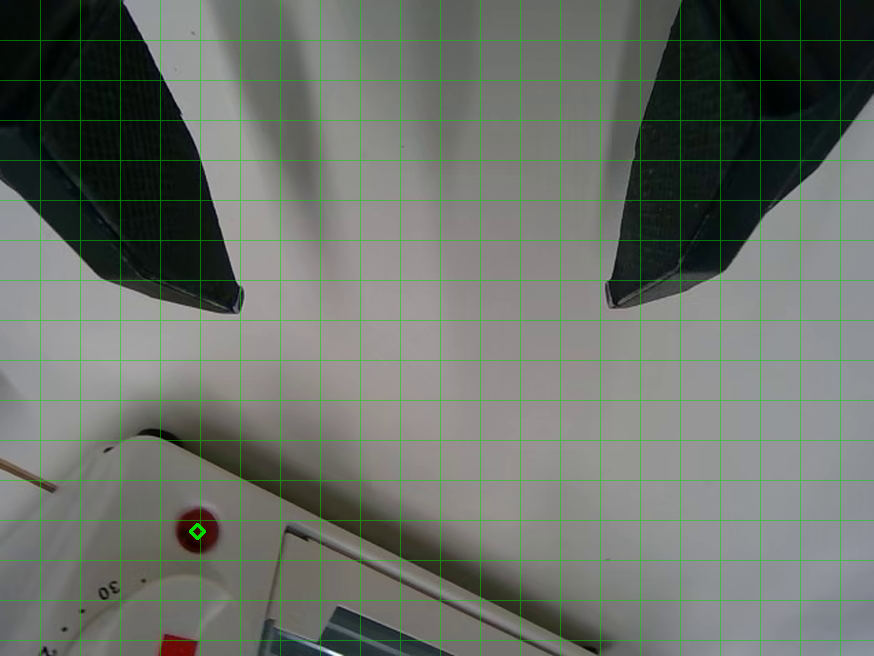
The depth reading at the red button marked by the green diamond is 171 millimeters.
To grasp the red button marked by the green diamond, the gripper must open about 14 millimeters.
